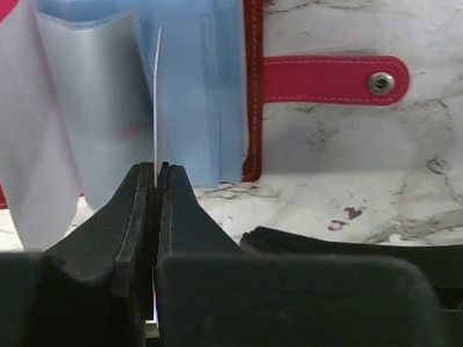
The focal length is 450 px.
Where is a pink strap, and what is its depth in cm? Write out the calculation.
Position in the image: (342, 80)
Edges: (264, 80), (409, 80)
Size in the image = 409 − 264 = 145 px
Physical size ≈ 5.6 cm
Distance from the camera = focal length × physical size / size in the image = 450 × 5.6 / 145 = 17.4 cm
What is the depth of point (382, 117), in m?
0.203
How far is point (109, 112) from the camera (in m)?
0.175
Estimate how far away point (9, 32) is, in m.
0.150
